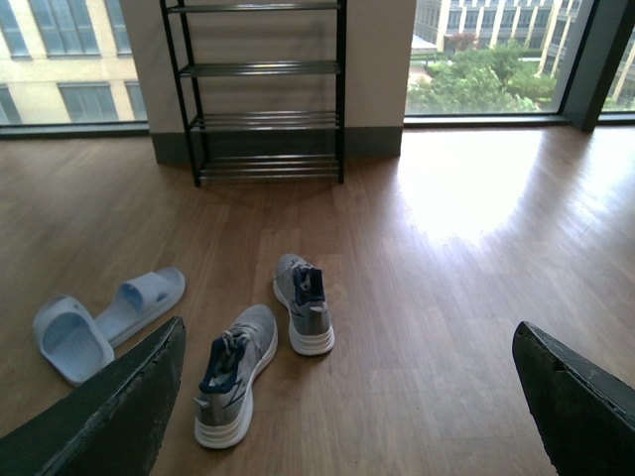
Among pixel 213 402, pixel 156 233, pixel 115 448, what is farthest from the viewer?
pixel 156 233

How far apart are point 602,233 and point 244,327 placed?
100.3 centimetres

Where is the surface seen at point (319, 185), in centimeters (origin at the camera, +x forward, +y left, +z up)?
(134.5, -0.7, 19.3)

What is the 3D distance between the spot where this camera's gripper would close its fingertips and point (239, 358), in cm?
57.1

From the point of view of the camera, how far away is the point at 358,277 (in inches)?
36.45

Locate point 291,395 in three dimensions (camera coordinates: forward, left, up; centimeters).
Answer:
(66.8, 4.5, -25.9)

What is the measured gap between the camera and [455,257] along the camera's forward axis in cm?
98.7

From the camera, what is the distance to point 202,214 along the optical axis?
118.3cm

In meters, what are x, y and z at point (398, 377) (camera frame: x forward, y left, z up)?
(0.693, -0.142, -0.237)

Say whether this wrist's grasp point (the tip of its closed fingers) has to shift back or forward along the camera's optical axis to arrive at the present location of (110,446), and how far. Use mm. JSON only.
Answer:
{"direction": "back", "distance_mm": 31}

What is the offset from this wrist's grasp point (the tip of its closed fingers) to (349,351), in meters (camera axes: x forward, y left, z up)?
(0.639, -0.052, -0.181)

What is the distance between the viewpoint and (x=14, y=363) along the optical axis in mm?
725

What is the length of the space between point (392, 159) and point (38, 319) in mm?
1242

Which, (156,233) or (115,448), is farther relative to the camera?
(156,233)

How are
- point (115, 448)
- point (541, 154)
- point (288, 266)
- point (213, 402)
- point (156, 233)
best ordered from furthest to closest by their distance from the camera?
point (541, 154) > point (156, 233) > point (288, 266) > point (213, 402) > point (115, 448)

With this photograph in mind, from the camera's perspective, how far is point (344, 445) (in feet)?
1.951

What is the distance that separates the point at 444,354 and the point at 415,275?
23.6cm

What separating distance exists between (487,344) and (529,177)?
87.8 cm

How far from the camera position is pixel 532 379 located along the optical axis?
0.091 m

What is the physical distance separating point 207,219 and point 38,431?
1136mm

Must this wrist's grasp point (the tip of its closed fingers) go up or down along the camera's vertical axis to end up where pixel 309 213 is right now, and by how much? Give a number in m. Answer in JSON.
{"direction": "up", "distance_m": 0.109}

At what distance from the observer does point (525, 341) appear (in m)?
0.094

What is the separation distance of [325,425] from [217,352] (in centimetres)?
20.7

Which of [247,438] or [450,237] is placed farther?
[450,237]

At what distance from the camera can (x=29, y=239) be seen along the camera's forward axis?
1.075 m

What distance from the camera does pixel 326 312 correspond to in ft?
2.351

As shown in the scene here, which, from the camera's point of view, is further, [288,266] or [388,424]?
[288,266]
